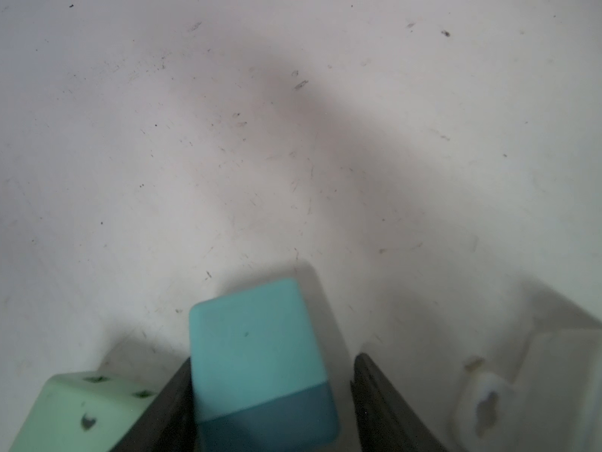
Q: Looking at this photo, what's the depth of the teal cube plug at [254, 332] in mm?
A: 81
Q: Of the pale green cube plug at [74, 407] and the spot at pixel [168, 234], is the latter farther from the camera? Reply YES or NO.
A: YES.
Q: I need to know if the spot at pixel [95, 292] is closer than 200 mm to the camera. Reply YES or NO.
A: YES.
